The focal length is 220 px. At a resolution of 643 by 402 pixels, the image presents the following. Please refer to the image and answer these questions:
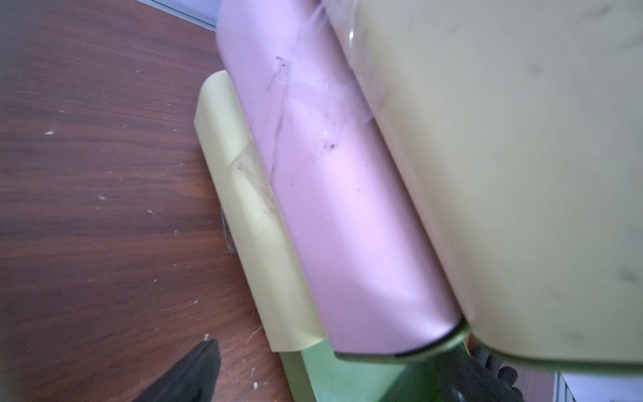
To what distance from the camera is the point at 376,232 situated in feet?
0.29

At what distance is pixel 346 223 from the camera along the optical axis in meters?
0.09

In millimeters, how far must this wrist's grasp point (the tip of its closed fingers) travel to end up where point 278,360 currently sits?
109

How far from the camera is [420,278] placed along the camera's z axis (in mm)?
86

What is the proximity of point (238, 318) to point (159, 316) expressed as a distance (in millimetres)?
52

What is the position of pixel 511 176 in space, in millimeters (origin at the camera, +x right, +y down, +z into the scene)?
(50, -10, 60)

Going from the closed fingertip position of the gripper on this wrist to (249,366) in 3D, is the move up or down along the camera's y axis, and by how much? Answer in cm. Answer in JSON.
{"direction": "down", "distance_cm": 5.3}

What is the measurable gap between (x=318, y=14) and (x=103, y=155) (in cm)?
18.3

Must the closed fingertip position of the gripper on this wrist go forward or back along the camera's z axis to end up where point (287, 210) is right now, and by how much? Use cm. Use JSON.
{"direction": "forward", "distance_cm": 2.4}

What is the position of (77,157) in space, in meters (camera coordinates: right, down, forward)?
(-0.173, -0.040, 0.160)

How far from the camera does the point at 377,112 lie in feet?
0.28

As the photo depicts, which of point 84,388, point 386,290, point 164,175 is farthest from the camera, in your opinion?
point 164,175

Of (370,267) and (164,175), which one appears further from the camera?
(164,175)

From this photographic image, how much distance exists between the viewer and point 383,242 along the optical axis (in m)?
0.09

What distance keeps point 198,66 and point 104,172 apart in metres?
0.16

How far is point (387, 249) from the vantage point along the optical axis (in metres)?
0.09

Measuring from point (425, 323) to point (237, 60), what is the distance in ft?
0.49

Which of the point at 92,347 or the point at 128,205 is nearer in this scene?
the point at 92,347

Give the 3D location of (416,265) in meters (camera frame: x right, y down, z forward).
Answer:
(0.036, 0.017, 0.086)

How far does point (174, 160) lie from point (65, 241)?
9.0cm

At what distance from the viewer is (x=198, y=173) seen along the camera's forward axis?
0.21 metres

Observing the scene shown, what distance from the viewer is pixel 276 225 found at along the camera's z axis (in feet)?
0.47

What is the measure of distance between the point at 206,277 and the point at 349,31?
17.4 centimetres

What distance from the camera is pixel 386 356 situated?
0.302 feet

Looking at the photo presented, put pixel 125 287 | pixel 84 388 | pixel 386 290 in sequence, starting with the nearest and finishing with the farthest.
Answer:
pixel 386 290
pixel 84 388
pixel 125 287

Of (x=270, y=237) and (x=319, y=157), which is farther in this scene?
(x=270, y=237)

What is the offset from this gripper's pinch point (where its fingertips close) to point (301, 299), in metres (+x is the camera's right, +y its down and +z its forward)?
(-0.012, -0.003, 0.043)
